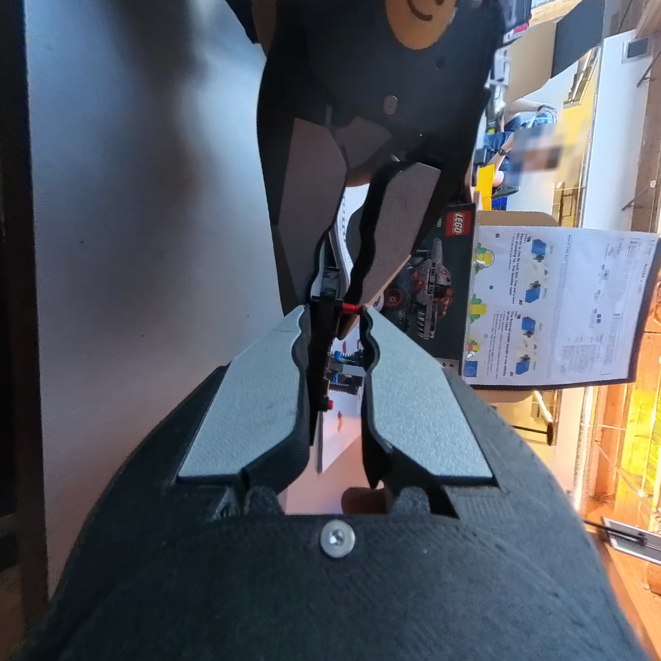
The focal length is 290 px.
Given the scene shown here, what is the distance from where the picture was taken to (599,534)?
4.68 m

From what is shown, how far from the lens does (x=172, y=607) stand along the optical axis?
42 mm

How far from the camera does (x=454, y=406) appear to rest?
0.261 feet

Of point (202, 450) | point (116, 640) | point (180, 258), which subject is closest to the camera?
point (116, 640)

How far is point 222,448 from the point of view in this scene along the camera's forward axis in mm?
69

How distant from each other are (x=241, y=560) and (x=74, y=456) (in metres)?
0.15

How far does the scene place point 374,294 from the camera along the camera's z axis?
0.16 metres

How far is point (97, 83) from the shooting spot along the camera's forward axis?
0.14 meters

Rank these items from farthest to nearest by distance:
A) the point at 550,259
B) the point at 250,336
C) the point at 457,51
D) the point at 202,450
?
the point at 550,259, the point at 250,336, the point at 457,51, the point at 202,450

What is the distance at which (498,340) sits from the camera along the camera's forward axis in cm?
52.7

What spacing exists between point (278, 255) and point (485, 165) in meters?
2.20

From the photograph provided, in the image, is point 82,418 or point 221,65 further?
point 221,65

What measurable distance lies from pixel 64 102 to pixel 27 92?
1.2cm

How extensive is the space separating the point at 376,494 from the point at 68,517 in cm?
33.0

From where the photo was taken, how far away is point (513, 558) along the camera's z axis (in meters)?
0.05

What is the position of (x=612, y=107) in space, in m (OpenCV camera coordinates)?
(4.685, -3.693, 4.870)

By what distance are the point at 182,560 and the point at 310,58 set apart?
0.474 ft

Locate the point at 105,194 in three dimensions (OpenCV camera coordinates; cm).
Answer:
(-11.1, -6.7, 14.8)

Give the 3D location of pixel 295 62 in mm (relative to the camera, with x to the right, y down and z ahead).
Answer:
(-12, -95, 107)

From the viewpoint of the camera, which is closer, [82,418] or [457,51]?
[457,51]

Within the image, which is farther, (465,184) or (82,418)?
(465,184)

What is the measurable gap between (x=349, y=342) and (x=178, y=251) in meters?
0.24

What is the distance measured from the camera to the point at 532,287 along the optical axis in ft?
1.68
